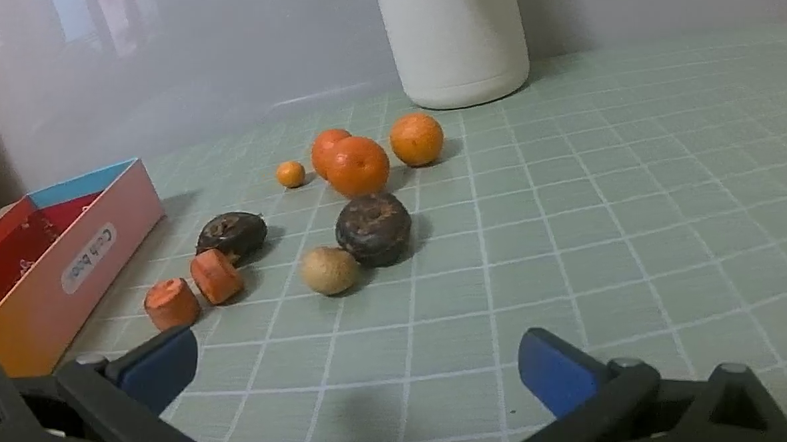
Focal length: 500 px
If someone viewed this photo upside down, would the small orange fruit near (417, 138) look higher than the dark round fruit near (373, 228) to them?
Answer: no
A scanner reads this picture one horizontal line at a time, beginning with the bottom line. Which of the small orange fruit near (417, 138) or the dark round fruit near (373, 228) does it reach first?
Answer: the dark round fruit
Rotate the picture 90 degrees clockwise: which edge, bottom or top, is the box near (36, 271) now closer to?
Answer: top
